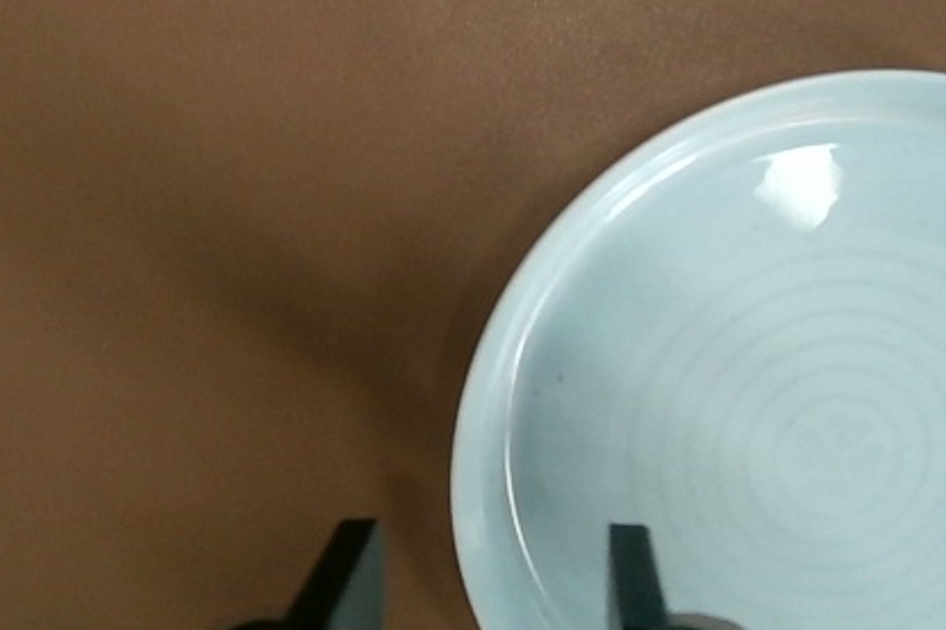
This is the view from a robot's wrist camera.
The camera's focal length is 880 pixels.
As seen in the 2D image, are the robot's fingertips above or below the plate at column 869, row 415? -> The robot's fingertips appear below the plate at column 869, row 415 in the 2D image.
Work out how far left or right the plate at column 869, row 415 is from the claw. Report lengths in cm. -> That's 8.7 centimeters right.
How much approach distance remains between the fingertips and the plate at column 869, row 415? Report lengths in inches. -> Roughly 2.0 inches.
